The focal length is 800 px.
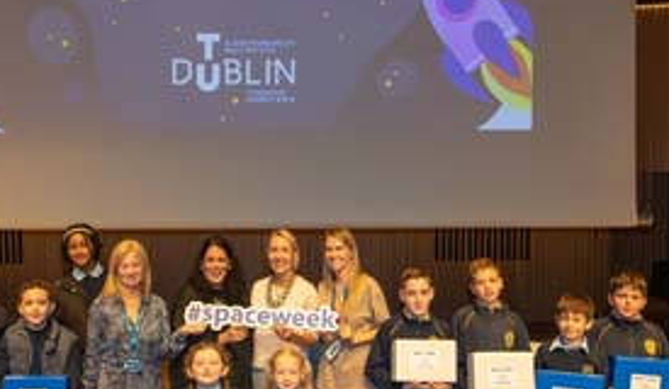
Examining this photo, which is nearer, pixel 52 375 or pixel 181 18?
pixel 52 375

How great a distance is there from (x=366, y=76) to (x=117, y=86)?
1523mm

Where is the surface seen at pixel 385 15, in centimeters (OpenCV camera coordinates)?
(31, -109, 507)

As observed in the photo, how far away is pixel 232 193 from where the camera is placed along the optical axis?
4990mm

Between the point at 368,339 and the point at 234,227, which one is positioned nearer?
the point at 368,339

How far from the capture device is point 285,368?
11.7ft

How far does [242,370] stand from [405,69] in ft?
7.09

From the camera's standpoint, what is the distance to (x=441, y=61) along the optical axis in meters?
5.13

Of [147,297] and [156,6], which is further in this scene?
[156,6]

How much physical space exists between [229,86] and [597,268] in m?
8.85

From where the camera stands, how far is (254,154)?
16.4ft

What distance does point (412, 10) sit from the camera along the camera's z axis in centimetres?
511

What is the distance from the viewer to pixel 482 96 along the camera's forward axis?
515 centimetres

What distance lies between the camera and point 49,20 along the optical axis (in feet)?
16.0

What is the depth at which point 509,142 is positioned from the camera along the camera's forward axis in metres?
5.16

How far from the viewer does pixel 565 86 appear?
205 inches

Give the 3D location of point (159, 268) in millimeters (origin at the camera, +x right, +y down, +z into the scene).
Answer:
(-2477, 1051, 11192)

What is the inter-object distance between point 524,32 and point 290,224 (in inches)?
74.2

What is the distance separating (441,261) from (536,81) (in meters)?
7.07

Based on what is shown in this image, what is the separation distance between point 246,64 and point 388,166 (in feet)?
3.53

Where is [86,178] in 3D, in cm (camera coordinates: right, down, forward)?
(-153, -10, 489)
